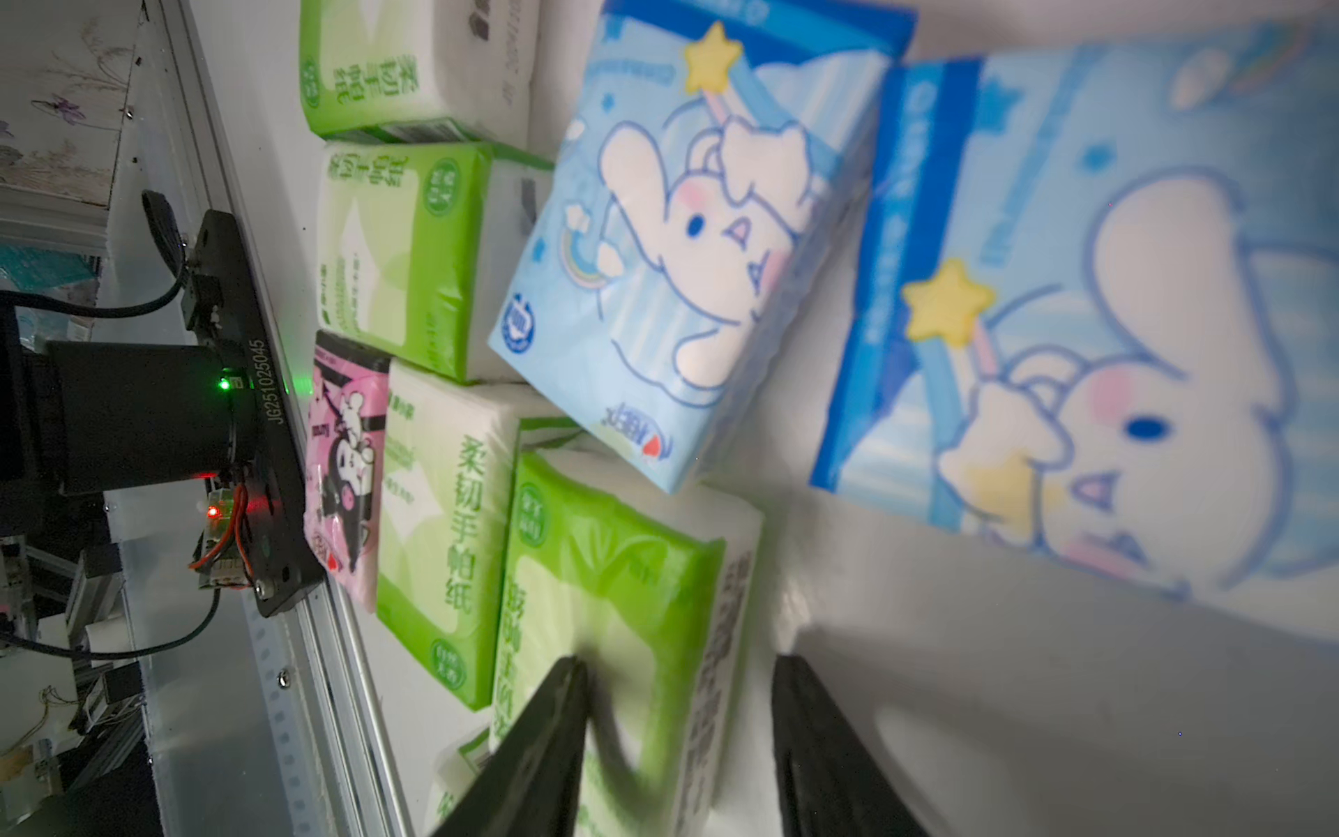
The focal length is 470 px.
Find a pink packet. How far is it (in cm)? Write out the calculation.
Position in the image: (346, 416)
Opposite edges: (337, 580), (352, 341)
Size in the image = √((352 - 337)² + (580 - 341)²) = 239 px
Actual size ≈ 7.0 cm
Distance = focal length · actual size / size in the image = 470 · 7.0 / 239 = 13.8 cm
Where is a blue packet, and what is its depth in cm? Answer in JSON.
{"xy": [1085, 402], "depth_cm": 4.8}
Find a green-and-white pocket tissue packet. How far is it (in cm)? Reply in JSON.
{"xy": [457, 431], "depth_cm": 10.9}
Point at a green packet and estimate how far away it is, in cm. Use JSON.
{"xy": [425, 222], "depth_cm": 11.0}
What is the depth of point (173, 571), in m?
0.376
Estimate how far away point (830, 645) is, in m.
0.092
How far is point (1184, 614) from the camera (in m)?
0.065
